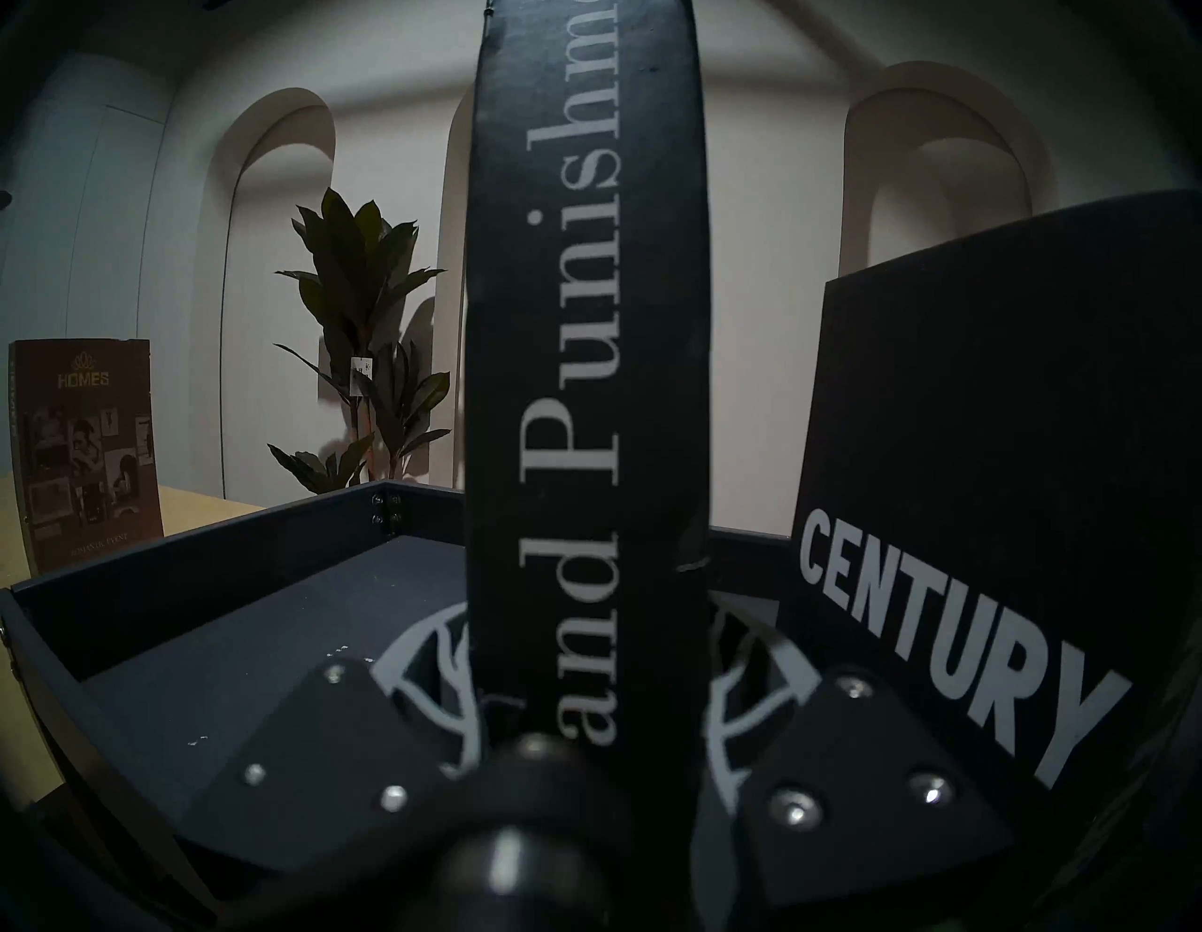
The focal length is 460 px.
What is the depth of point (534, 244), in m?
0.08
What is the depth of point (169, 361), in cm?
179.7
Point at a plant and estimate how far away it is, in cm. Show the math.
Pixel: (357, 292)
Edges: (292, 220), (441, 400)
Span in the image = √((441 - 292)² + (400 - 220)²) = 234 px
Actual span ≈ 72.6 cm
Depth = focal length · actual span / span in the image = 460 · 72.6 / 234 = 142.7 cm
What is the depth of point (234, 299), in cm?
189.5
